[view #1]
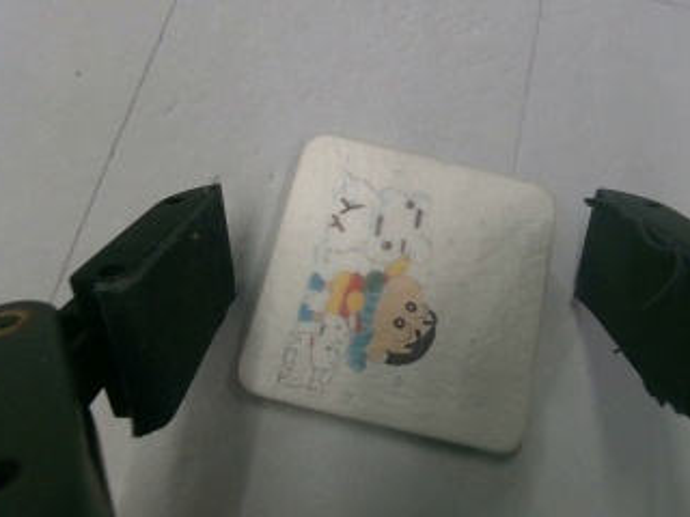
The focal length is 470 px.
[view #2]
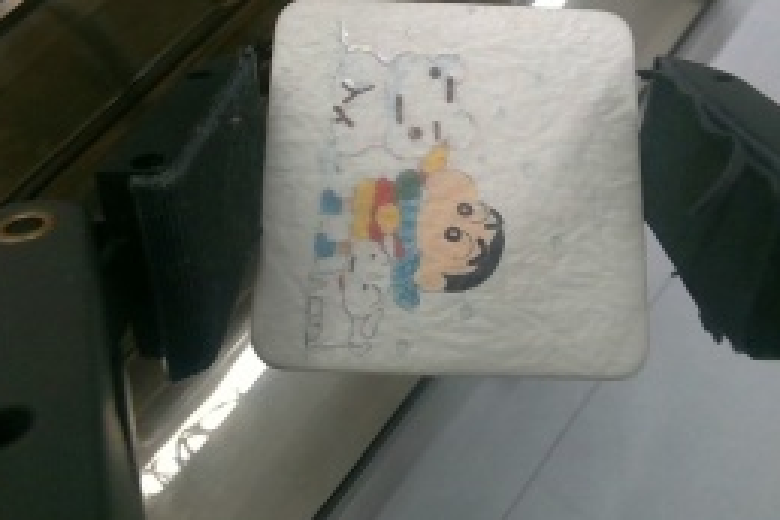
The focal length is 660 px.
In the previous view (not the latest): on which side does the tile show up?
right
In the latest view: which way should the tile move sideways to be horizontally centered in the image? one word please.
left
